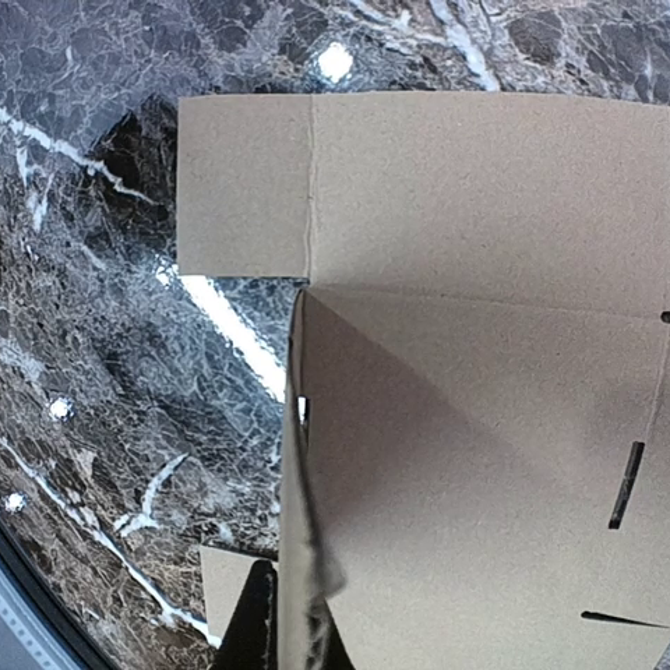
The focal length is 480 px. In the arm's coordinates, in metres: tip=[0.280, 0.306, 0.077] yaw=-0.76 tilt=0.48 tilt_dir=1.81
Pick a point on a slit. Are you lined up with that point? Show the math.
Slit: pixel (637, 450)
Going straight down, the gripper lands at: (360, 464)
Offset right in the image ≈ 0.087 m
Offset up in the image ≈ 0.013 m
Image right, in the arm's axes = (cos(yaw), sin(yaw)) = (cos(-0.76), sin(-0.76)) = (0.725, -0.689)
Image up, in the arm's axes = (-sin(yaw), cos(yaw)) = (0.689, 0.725)
Move = offset right × image right + offset up × image up = 0.087 × (0.725, -0.689) + 0.013 × (0.689, 0.725) = (0.072, -0.051) m
Target = tip + move = (0.280, 0.306) + (0.072, -0.051) = (0.352, 0.255) m
Distance to move = √(0.072² + (-0.051)²) = 0.088 m
Lined up (within 0.02 m)? 0.088 ≥ 0.02, so no
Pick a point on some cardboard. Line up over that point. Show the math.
Cardboard: pixel (494, 247)
Going straight down, the gripper lands at: (360, 464)
Offset right in the image ≈ 0.036 m
Offset up in the image ≈ 0.069 m
Image right, in the arm's axes = (cos(yaw), sin(yaw)) = (cos(-0.76), sin(-0.76)) = (0.725, -0.689)
Image up, in the arm's axes = (-sin(yaw), cos(yaw)) = (0.689, 0.725)
Move = offset right × image right + offset up × image up = 0.036 × (0.725, -0.689) + 0.069 × (0.689, 0.725) = (0.074, 0.025) m
Target = tip + move = (0.280, 0.306) + (0.074, 0.025) = (0.354, 0.331) m
Distance to move = √(0.074² + 0.025²) = 0.078 m
Lined up before moving (within 0.02 m)? 0.078 ≥ 0.02, so no
